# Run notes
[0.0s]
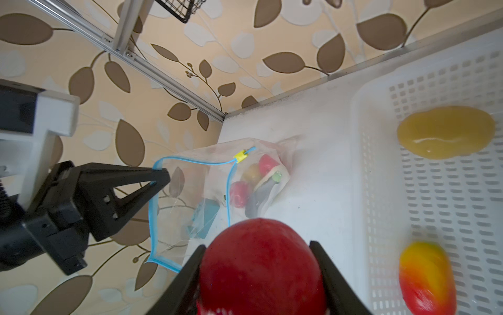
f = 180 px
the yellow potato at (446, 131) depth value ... 22.9 centimeters.
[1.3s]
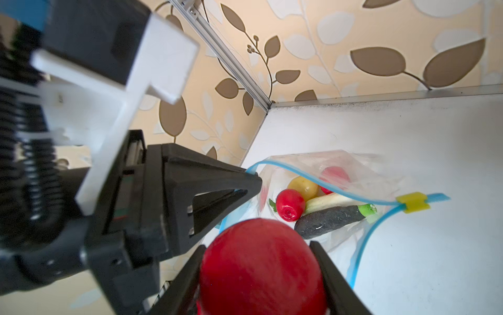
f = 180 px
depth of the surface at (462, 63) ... 32.2 centimeters.
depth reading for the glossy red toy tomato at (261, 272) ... 6.7 centimeters.
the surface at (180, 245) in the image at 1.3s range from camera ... 12.3 centimeters.
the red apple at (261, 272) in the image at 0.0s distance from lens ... 6.6 centimeters.
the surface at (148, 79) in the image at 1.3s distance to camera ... 7.4 centimeters.
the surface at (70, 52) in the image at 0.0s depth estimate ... 51.3 centimeters.
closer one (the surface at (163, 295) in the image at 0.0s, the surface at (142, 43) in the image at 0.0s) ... The surface at (163, 295) in the image at 0.0s.
